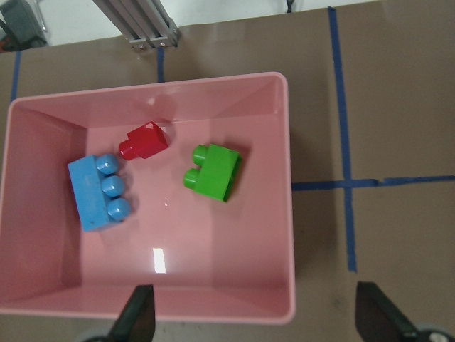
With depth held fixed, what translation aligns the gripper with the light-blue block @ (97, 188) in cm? left: 18.3 and up: 0.6
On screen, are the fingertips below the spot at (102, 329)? no
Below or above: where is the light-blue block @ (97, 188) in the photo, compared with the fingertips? above
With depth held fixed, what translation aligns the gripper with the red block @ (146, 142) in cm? left: 12.0 and up: 6.5
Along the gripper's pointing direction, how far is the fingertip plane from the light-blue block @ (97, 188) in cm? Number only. 26.8
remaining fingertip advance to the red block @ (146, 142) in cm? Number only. 27.5
